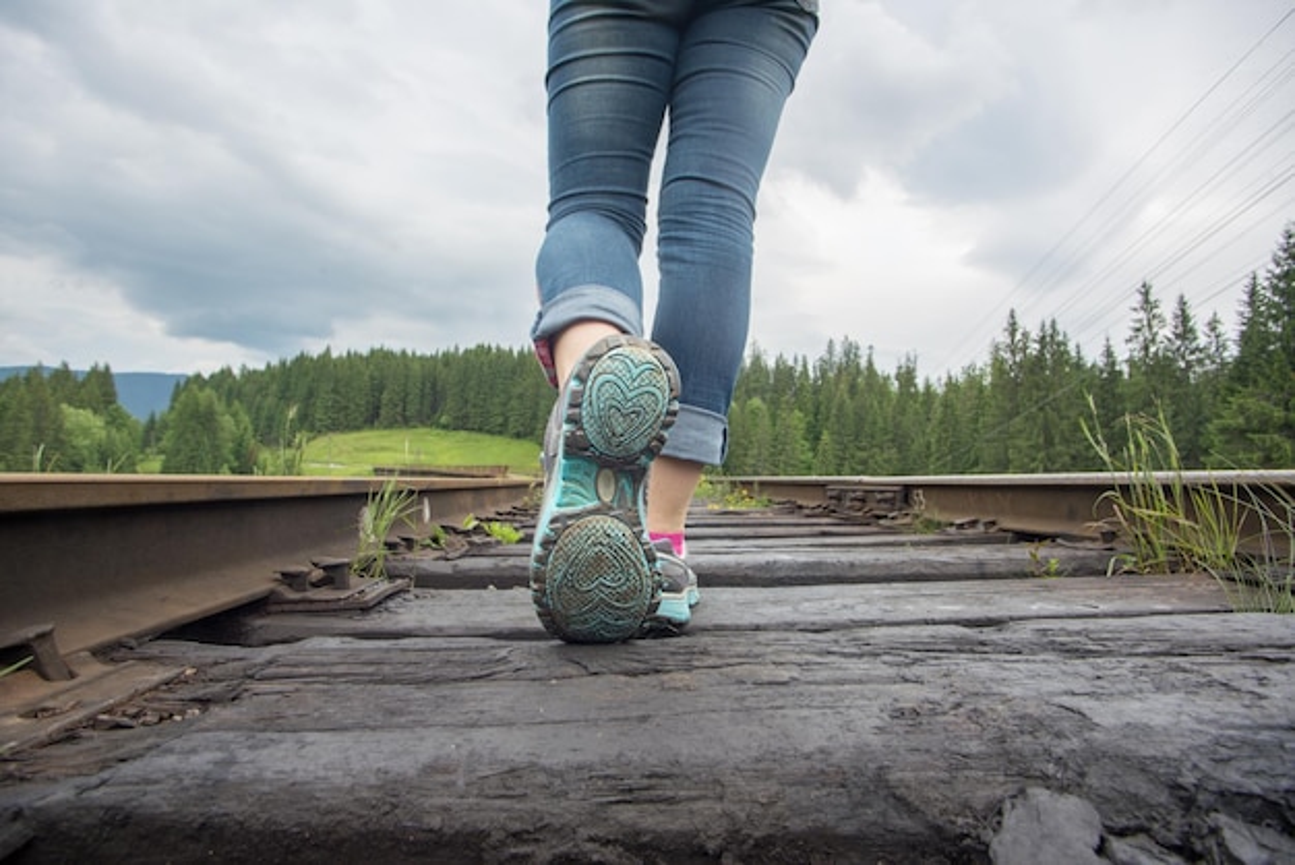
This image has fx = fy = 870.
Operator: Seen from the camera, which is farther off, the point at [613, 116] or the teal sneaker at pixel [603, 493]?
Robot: The point at [613, 116]
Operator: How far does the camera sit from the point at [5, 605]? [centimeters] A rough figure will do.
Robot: Approximately 68 cm
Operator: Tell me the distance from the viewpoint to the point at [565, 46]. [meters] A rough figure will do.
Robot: Approximately 0.88 m
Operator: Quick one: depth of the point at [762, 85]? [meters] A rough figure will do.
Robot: Approximately 0.90 m
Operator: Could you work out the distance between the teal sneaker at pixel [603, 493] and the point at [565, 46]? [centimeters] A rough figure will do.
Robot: Approximately 47 cm
